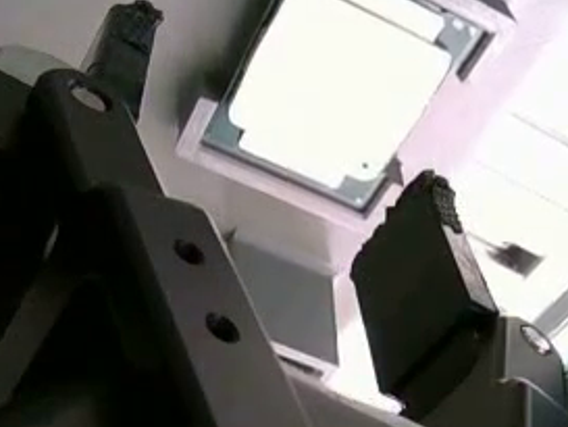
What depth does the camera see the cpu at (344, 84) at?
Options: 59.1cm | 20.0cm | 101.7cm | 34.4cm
20.0cm

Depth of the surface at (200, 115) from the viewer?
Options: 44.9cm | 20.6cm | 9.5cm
20.6cm

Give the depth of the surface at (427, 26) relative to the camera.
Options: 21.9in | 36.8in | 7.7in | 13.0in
7.7in

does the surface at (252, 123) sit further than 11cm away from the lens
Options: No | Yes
Yes

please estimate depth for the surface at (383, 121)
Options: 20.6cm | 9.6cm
20.6cm

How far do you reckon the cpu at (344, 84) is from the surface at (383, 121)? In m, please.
0.014m.

